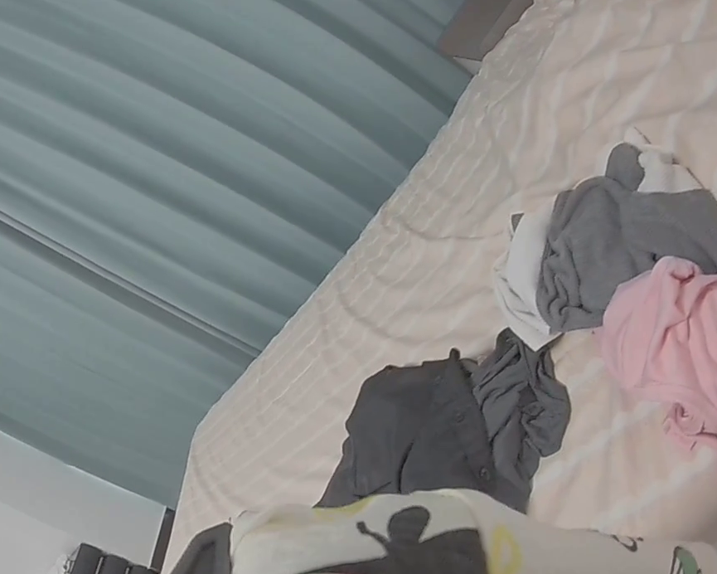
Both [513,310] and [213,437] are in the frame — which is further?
[213,437]

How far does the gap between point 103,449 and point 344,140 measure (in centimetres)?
222.3

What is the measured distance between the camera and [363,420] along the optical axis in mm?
624

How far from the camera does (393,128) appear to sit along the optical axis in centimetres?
140.0

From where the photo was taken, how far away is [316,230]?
1.553 meters

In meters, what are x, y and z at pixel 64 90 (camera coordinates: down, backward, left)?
(-0.692, -1.140, 0.948)

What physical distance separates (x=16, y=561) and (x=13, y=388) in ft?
3.801

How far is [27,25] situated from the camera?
1000mm

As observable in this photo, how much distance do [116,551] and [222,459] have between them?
1.765m

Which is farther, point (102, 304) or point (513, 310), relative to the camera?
point (102, 304)

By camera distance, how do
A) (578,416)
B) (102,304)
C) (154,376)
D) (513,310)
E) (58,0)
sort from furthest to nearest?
1. (154,376)
2. (102,304)
3. (58,0)
4. (513,310)
5. (578,416)

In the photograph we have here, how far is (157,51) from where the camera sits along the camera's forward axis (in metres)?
1.149

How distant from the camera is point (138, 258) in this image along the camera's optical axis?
151.6 cm

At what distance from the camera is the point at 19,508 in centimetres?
183.4

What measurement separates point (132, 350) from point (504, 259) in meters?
1.725

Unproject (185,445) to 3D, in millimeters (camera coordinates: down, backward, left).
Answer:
(898, -2171, 937)

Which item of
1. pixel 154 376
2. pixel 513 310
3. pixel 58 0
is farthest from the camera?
pixel 154 376

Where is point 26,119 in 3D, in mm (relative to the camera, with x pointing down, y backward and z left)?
(-628, -1159, 1134)

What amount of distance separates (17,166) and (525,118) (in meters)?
1.632

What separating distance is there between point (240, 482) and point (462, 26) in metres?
1.440

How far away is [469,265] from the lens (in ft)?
2.428

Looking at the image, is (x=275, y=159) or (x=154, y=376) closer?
(x=275, y=159)

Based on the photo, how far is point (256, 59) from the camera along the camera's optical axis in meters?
1.221
